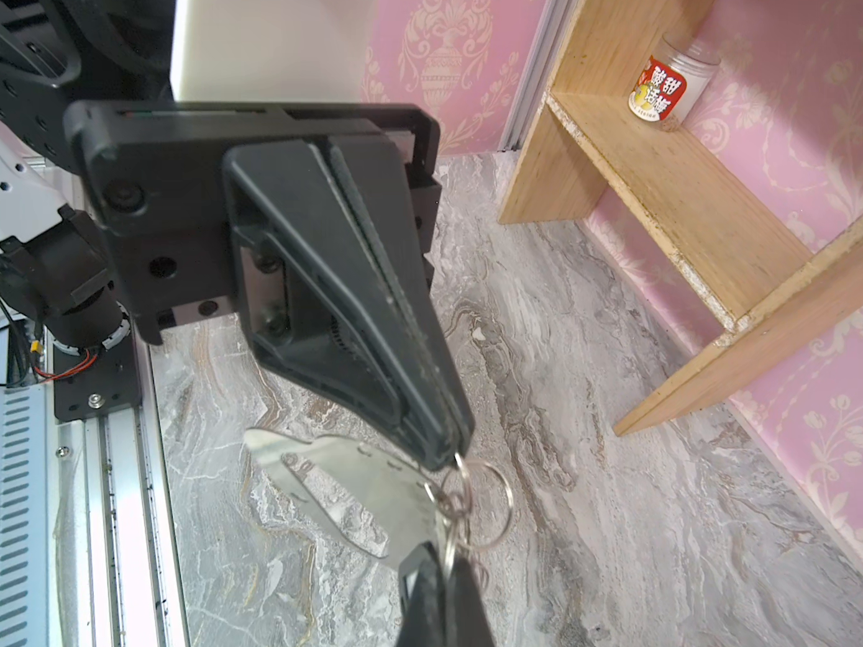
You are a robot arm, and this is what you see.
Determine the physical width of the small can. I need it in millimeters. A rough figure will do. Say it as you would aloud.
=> seventy-eight millimetres
